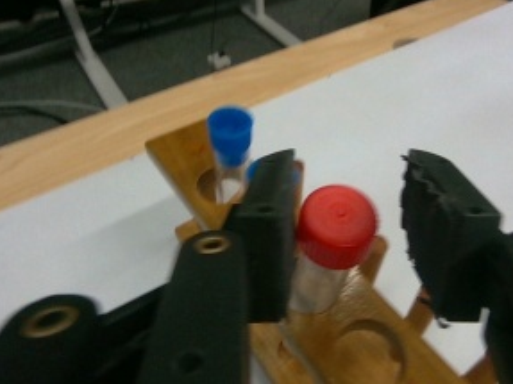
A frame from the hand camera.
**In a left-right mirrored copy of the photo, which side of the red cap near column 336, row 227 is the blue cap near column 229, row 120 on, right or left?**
right

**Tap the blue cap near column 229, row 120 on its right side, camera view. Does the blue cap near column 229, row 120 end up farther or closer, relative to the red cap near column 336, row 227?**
farther

